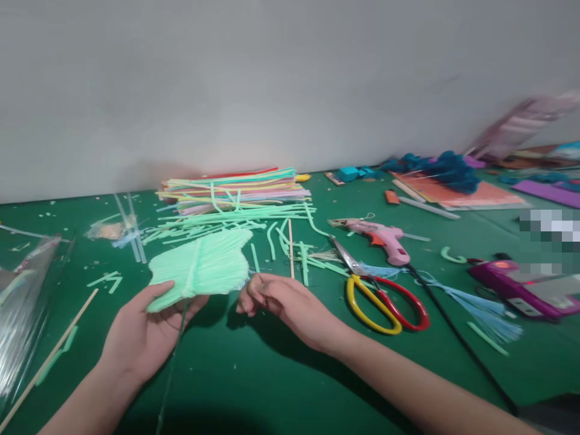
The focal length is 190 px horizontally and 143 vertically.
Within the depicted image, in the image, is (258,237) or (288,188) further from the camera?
(288,188)

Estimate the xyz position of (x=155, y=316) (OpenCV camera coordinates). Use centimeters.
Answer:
(-15.3, 15.6, 18.9)

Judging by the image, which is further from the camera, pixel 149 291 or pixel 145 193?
pixel 145 193

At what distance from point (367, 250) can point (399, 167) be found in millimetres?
425

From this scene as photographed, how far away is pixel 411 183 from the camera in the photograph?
26.25 inches

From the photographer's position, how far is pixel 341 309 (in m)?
0.318

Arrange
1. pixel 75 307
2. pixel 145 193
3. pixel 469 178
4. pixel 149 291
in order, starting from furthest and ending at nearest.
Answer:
pixel 469 178
pixel 145 193
pixel 75 307
pixel 149 291

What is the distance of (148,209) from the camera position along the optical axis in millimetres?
384

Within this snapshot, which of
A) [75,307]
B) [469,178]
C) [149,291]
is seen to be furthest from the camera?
[469,178]

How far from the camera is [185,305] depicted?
0.648ft

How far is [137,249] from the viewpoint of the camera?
29.8 centimetres

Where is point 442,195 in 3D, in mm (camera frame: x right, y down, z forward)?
(365, -73, 635)

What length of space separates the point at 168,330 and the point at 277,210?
34.0cm

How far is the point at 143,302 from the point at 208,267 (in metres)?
0.083

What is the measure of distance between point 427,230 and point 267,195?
1.129 ft

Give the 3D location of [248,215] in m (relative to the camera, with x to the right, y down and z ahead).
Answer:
(-0.090, -0.007, 0.415)

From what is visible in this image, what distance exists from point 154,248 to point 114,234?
0.303 feet

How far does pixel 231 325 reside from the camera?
0.253 metres

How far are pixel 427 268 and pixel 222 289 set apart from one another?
14.86 inches

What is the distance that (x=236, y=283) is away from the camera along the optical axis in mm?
187

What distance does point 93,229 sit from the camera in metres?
0.293

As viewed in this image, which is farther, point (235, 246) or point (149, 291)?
point (235, 246)

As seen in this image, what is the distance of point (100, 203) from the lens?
0.365 m
